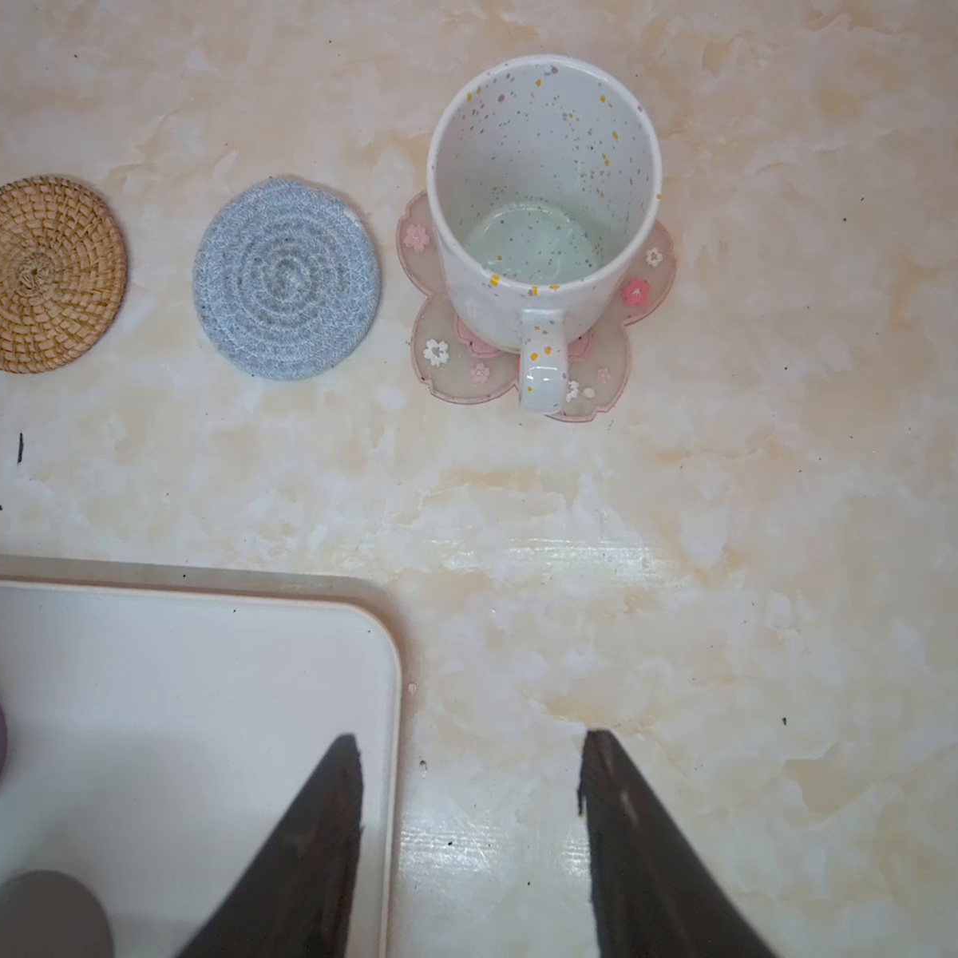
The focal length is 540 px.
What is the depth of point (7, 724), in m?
0.280
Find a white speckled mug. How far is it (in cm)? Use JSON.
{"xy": [546, 151], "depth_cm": 25.3}
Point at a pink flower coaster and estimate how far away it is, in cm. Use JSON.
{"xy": [466, 370], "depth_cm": 29.5}
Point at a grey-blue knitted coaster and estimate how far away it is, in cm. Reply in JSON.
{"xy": [285, 274], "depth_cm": 29.9}
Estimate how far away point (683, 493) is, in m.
0.284
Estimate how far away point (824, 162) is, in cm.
30.2
